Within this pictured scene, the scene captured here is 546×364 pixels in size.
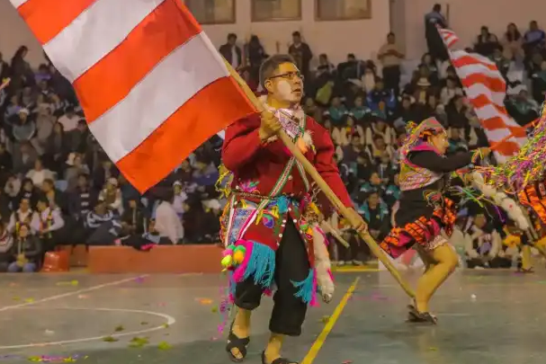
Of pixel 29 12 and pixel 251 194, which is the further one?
pixel 251 194

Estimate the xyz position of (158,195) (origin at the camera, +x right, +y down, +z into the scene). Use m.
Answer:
(-2.17, 0.26, 17.24)

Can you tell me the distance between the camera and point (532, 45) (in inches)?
823

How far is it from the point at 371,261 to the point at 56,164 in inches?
285

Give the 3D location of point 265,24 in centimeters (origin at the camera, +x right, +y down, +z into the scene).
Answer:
(-18, -390, 2248)

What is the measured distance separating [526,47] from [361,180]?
624 cm

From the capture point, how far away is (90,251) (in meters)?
16.0

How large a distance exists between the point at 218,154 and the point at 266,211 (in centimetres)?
1306

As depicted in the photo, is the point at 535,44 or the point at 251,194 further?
the point at 535,44

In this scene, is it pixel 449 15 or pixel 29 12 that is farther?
pixel 449 15

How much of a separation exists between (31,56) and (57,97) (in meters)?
2.98

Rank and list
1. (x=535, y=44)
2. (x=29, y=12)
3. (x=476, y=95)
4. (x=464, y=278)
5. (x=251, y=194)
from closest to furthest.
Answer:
(x=29, y=12) < (x=251, y=194) < (x=476, y=95) < (x=464, y=278) < (x=535, y=44)

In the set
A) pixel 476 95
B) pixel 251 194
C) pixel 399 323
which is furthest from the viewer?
pixel 476 95

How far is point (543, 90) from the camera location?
1967cm

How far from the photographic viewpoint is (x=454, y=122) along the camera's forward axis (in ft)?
61.0

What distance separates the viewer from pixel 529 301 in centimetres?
975

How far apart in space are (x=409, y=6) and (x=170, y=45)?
18.6m

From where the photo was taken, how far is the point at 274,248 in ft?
18.0

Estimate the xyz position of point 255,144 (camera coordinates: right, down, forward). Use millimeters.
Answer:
(-98, -217, 5218)

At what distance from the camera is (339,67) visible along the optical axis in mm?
20898

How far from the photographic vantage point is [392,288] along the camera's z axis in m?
11.9

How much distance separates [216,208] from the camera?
17.1m

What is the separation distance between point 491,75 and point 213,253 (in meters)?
6.57
